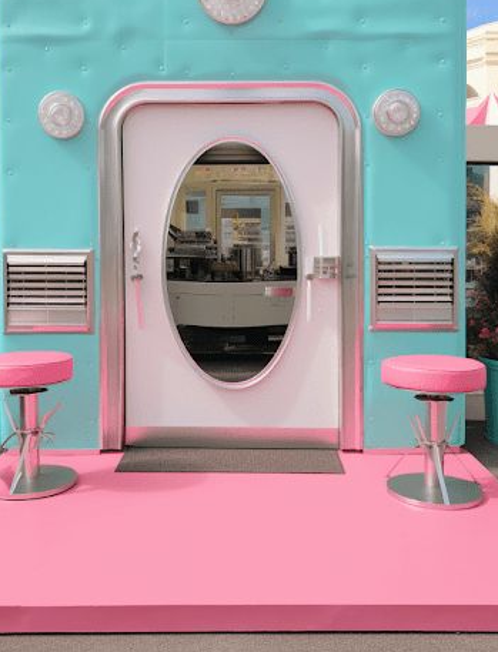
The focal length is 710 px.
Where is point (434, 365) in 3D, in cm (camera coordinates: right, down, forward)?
(83, 18, 326)

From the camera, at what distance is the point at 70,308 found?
391 centimetres

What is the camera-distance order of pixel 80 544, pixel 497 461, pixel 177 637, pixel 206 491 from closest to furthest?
1. pixel 177 637
2. pixel 80 544
3. pixel 206 491
4. pixel 497 461

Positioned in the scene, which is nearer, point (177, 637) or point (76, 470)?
point (177, 637)

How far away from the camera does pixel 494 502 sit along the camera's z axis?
338cm

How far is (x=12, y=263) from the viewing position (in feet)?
12.7

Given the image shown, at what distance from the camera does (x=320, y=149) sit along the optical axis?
390 cm

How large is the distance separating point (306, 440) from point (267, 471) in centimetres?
42

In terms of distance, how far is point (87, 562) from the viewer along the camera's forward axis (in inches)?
107

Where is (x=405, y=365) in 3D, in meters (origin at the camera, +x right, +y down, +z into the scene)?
(0.71, 0.18, 3.29)

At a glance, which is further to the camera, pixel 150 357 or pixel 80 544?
pixel 150 357

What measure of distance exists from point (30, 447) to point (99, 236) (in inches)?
46.4

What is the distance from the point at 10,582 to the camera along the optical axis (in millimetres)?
2543

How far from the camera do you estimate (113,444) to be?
401cm

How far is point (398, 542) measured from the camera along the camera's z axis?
292 cm

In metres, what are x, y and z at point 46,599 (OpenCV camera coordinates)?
(-0.68, 0.91, 2.42)

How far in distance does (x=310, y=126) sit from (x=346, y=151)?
0.24 metres

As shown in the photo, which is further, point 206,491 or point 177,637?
point 206,491

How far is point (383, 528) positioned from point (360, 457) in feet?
3.06

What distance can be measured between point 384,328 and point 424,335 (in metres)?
0.23

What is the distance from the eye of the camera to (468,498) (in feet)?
10.9

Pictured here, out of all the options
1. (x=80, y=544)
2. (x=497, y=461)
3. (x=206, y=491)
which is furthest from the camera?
(x=497, y=461)

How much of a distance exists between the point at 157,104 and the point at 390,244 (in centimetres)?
149
